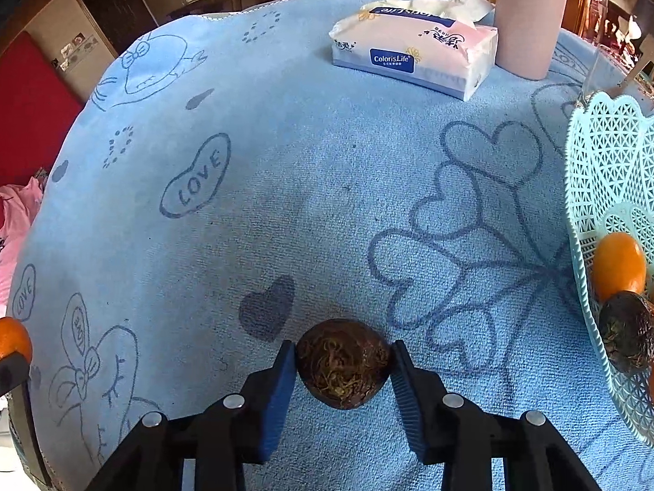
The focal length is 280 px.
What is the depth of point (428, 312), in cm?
13.2
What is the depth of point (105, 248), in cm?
19.4
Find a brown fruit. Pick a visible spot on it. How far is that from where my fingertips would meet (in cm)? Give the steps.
Where the fingertips would meet: at (342, 356), depth ~ 12.9 cm
Brown fruit: at (342, 359), depth ~ 10.8 cm
Forward = object depth - fingertip depth = 10.8 - 12.9 = -2.1 cm
Right of the fingertips ~ 0.0 cm
Down from the fingertips ~ -0.5 cm
Straight-line distance = sqrt(forward**2 + right**2 + down**2) = sqrt((-2.1)**2 + 0.0**2 + (-0.5)**2) = 2.2 cm
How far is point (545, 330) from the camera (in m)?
0.116
